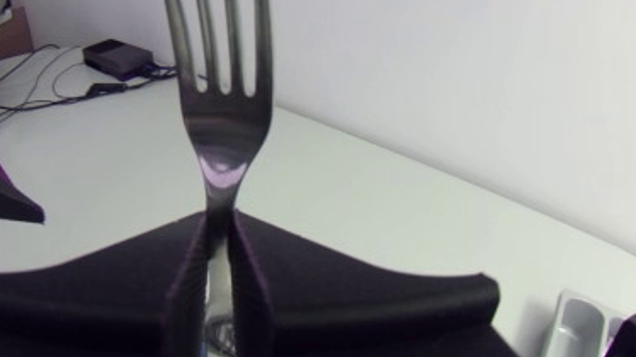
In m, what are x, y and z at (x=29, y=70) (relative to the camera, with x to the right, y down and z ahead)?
(-0.938, -0.337, 0.976)

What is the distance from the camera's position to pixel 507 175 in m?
0.66

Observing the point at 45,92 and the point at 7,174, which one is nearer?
the point at 7,174

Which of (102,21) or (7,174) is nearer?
(7,174)

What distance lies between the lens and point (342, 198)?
64.0 cm

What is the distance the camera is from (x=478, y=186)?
0.70 meters

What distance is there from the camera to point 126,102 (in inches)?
33.00

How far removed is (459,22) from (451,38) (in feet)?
0.10

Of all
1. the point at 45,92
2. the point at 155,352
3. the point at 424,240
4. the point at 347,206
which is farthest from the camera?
the point at 45,92

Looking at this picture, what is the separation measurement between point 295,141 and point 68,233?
0.45 metres

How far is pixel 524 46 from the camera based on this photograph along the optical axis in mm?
532

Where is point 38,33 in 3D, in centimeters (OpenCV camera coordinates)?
(-147.0, -75.3, 155.4)

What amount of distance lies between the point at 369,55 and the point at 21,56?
125.8 centimetres

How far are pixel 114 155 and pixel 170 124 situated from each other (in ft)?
0.49

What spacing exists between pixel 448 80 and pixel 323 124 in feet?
0.94

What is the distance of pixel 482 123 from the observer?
2.099 ft

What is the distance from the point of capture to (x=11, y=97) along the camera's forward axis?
0.83m

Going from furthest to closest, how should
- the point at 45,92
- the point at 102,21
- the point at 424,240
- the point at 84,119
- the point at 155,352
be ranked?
the point at 102,21 → the point at 45,92 → the point at 84,119 → the point at 424,240 → the point at 155,352

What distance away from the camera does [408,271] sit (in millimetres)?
528

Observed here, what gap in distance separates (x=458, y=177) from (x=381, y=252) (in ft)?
0.87

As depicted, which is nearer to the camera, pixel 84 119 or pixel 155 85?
pixel 84 119

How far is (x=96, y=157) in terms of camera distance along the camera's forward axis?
0.66m

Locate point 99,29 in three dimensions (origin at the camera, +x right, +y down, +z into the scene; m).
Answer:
(-0.783, -0.536, 1.165)
